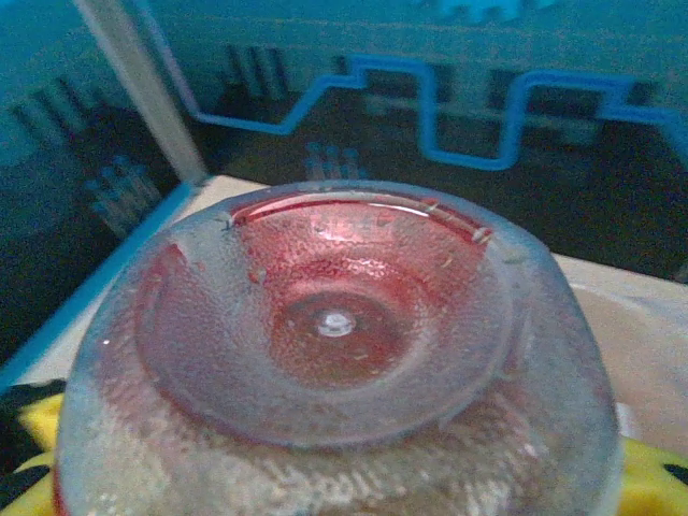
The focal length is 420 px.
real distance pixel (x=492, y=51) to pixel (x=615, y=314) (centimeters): 39.7
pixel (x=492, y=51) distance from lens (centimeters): 48.6
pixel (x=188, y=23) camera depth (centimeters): 66.1
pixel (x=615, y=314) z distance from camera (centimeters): 59.1
